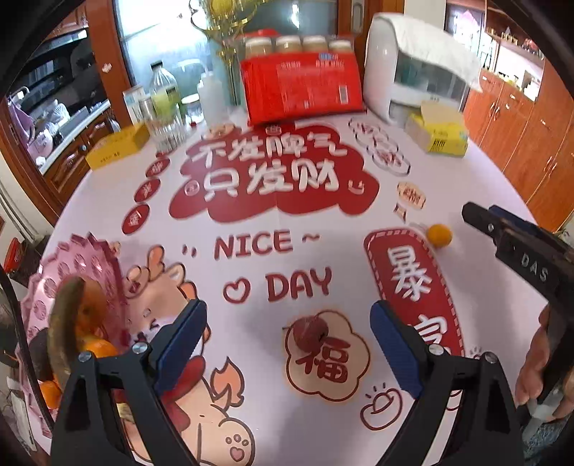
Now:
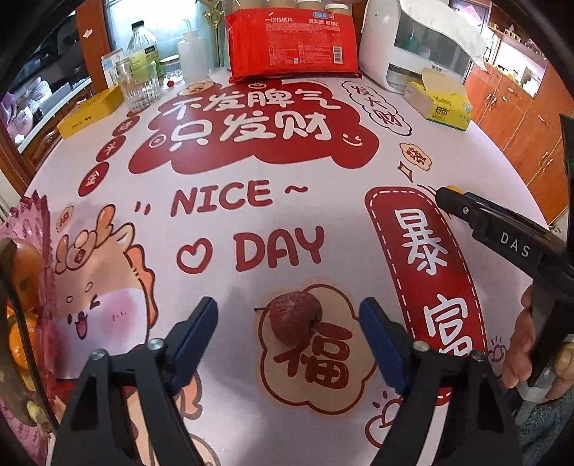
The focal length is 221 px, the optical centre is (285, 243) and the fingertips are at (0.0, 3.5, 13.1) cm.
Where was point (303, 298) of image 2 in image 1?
[315, 320]
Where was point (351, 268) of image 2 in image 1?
[351, 298]
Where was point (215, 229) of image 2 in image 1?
[251, 270]
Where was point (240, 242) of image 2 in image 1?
[270, 281]
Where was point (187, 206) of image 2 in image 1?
[227, 251]
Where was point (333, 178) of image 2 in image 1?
[339, 226]
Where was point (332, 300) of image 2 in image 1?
[336, 321]
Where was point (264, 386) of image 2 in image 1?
[288, 381]
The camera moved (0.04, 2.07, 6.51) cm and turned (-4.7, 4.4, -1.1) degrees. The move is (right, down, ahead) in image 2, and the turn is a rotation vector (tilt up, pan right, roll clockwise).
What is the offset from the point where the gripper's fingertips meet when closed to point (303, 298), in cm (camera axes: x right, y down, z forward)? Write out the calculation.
Match in image 1: (315, 320)
Lens distortion: small
With the camera's turn undone = (315, 320) rotated by (4.7, -4.4, 1.1) degrees = (296, 300)
Shift in x = 296 - 303 = -7 px, too small to triangulate
Depth ≈ 12.0 cm
Right of the camera = (x - centre x) · depth / focal length = (303 - 285) · 12.0 / 221 = 1.0 cm
Down from the camera = (y - centre y) · depth / focal length = (298 - 243) · 12.0 / 221 = 3.0 cm
Offset = (right, down, depth) - fingertips = (1.0, 3.0, 12.0) - (0.0, 3.5, 13.1) = (1.0, -0.5, -1.1) cm
Is that point where the fingertips would close? yes
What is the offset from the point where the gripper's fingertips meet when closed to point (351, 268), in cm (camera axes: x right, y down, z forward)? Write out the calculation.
Match in image 1: (351, 298)
Lens distortion: too large to triangulate
Depth ≈ 16.0 cm
Right of the camera ≈ 4.9 cm
Down from the camera ≈ 1.9 cm
Offset = (right, down, depth) - fingertips = (4.9, 1.9, 16.0) - (0.0, 3.5, 13.1) = (4.9, -1.6, 2.9) cm
Is that point where the fingertips would close? no
